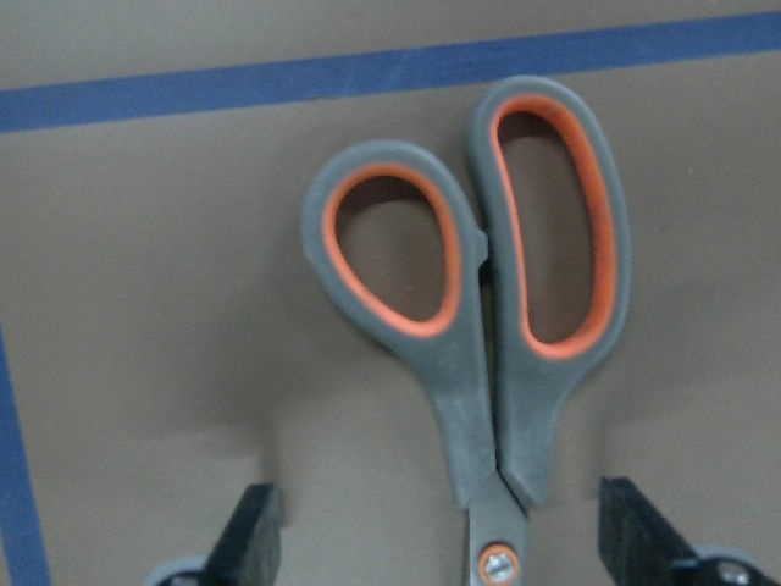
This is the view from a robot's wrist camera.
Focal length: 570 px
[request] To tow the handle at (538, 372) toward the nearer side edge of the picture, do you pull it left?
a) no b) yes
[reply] a
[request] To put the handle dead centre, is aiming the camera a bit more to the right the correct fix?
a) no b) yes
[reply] b
